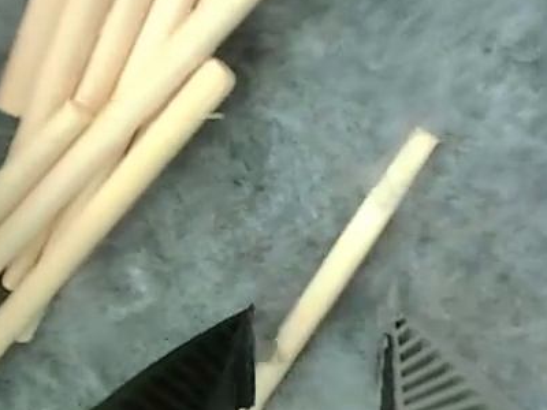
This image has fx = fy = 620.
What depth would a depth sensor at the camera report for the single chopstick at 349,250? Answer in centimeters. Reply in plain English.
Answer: Looks like 11.6 centimetres.
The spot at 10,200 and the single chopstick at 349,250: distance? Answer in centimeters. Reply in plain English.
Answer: That's roughly 6.0 centimetres.
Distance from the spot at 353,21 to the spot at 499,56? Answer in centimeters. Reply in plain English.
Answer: roughly 2.5 centimetres
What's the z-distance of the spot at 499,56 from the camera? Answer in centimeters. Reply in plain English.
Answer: I'd say 10.4 centimetres.
